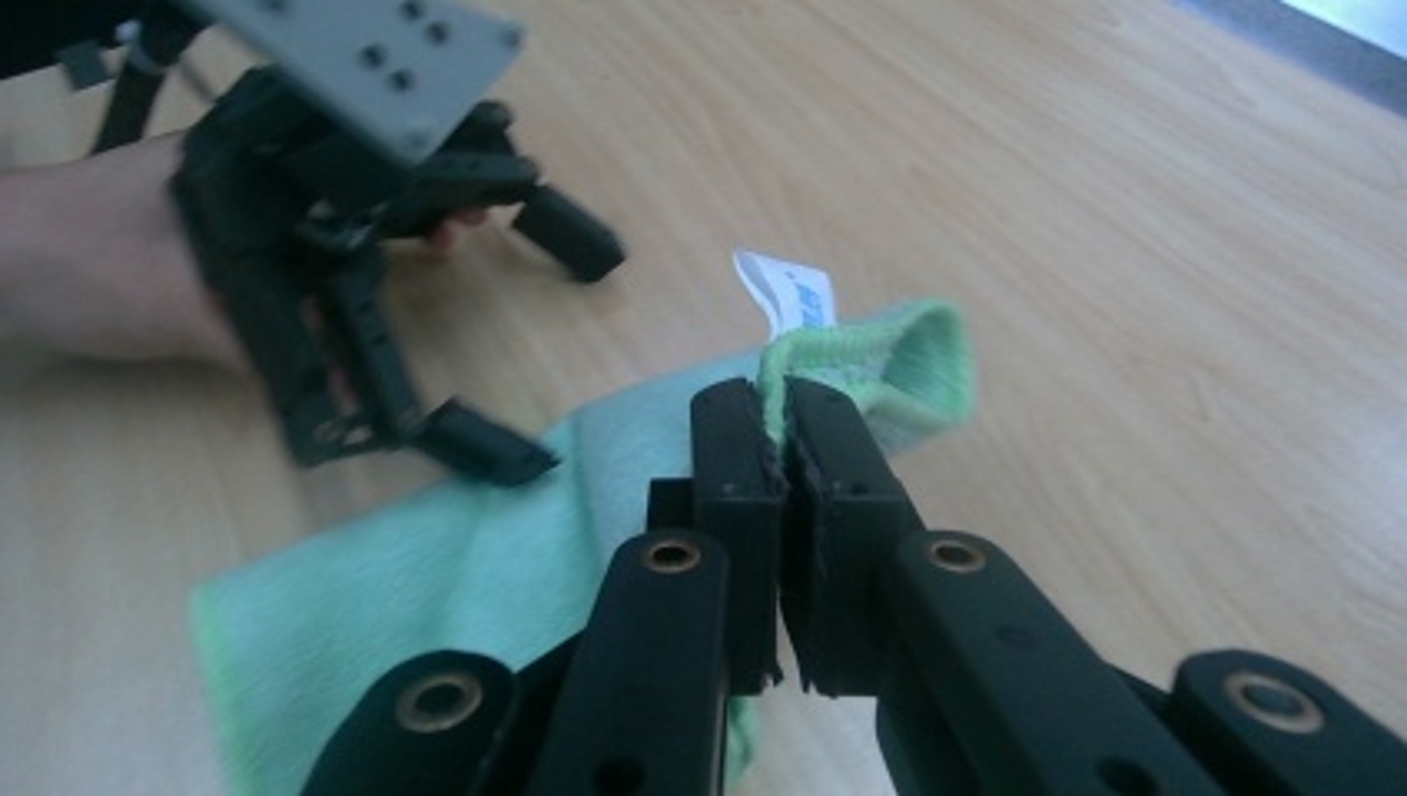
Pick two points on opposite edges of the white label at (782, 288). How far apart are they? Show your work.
True size ≈ 3.1 cm
Edges: (755, 295), (829, 277)
Apparent size = √((829 - 755)² + (295 - 277)²) = 76 px
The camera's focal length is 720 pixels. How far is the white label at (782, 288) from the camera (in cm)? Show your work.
Distance = focal length · true size / apparent size = 720 · 3.1 / 76 = 29.4 cm
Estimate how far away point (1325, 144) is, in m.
0.325
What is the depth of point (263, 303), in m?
0.186
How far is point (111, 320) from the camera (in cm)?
21.8
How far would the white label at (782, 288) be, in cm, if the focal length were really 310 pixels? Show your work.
Distance = focal length · true size / apparent size = 310 · 3.1 / 76 = 12.6 cm
